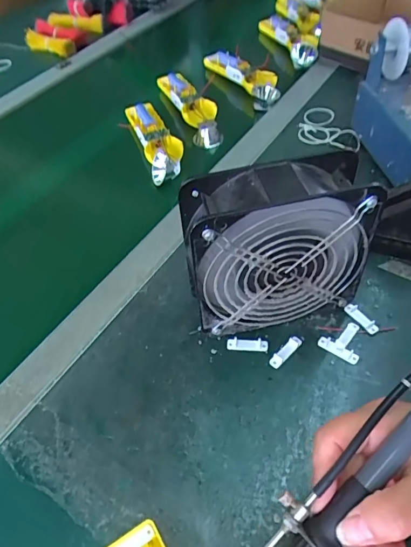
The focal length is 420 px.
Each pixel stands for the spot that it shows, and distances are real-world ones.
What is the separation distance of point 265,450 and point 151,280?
20.5 cm

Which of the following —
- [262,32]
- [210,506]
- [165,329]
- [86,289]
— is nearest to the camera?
[210,506]

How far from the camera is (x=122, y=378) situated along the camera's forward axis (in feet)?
1.247

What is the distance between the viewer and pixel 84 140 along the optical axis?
4.689 ft

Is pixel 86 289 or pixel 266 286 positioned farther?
pixel 86 289

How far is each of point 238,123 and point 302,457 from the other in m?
0.607

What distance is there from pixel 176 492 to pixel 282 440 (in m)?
0.091

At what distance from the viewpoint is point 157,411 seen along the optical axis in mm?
359

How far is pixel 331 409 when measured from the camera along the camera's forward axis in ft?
1.153

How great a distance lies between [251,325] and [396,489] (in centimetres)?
19.9

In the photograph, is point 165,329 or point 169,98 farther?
point 169,98

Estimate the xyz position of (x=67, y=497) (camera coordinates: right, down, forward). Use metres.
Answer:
(-0.104, 0.169, 0.320)

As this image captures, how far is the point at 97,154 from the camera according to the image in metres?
1.455

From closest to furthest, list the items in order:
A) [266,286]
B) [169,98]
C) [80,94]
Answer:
[266,286] < [169,98] < [80,94]

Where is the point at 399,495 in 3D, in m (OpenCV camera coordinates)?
(0.096, 0.110, 0.211)

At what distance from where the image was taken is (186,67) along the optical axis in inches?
45.59

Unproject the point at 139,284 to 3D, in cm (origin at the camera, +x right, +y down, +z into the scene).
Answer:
(-7.0, 1.2, 44.9)

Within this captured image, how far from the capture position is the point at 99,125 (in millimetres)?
1340

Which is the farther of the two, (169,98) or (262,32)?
(262,32)

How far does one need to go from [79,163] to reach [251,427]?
138.4 cm

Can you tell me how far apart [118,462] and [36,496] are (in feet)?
0.210

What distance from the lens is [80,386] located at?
1.238 ft

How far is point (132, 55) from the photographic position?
1059mm
